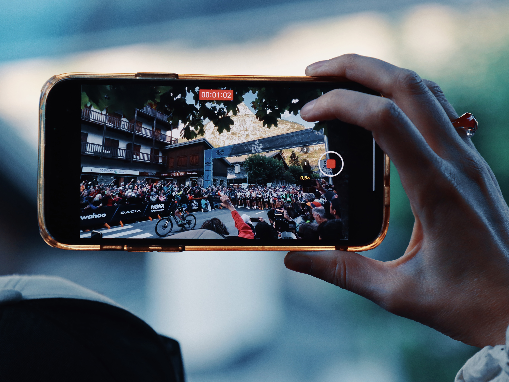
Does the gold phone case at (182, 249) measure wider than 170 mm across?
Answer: No
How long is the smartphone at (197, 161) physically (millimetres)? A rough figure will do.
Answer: 156
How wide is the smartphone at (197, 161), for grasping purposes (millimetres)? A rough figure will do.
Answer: 78
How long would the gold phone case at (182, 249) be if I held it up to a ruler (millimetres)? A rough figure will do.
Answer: 152
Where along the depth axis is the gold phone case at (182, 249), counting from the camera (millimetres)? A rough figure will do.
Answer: 125
